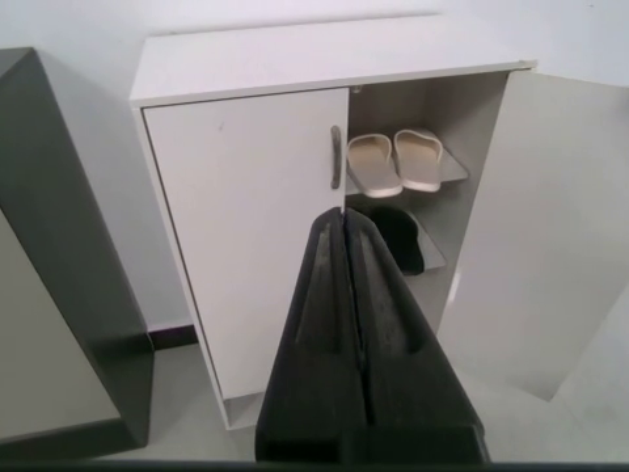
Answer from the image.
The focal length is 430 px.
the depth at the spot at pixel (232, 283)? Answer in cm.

roughly 64.1 centimeters

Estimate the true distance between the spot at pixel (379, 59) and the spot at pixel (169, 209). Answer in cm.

roughly 32.5 centimeters

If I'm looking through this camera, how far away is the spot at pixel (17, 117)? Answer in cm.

roughly 54.1 centimeters

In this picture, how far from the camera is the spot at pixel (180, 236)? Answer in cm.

roughly 56.6 centimeters

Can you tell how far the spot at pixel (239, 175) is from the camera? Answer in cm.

roughly 53.5 centimeters

